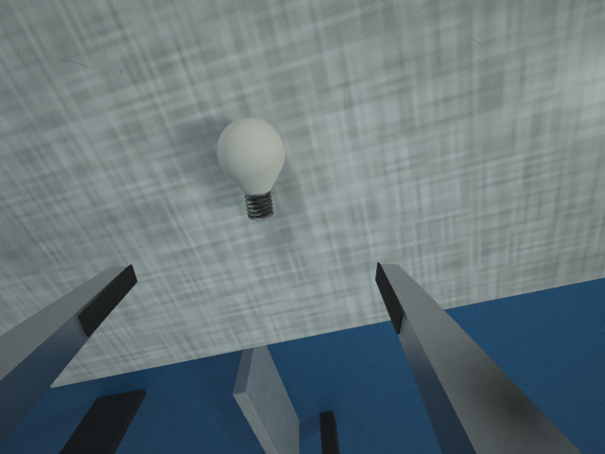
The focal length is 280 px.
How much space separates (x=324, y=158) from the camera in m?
0.181

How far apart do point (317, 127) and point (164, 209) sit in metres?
0.120

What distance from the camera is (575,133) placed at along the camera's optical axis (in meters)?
0.175

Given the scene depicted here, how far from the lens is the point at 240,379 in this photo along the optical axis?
3.830 ft

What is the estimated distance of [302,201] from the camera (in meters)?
0.193

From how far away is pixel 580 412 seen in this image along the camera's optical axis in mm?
1764

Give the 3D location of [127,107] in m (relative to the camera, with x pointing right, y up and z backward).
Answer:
(-0.106, 0.073, -0.167)

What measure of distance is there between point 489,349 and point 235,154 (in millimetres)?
1885

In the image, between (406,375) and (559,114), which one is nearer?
(559,114)

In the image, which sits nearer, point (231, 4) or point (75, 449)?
point (231, 4)

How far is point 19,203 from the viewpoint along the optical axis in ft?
0.631

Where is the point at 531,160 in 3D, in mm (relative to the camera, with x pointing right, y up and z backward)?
(151, 44, -182)

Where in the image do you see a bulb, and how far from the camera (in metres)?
[252, 162], 0.143 metres

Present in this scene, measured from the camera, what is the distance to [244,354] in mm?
1287

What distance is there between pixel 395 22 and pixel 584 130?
140 mm

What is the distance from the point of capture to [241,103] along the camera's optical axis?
167 mm

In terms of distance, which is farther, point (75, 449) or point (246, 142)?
point (75, 449)

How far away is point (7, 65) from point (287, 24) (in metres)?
0.162
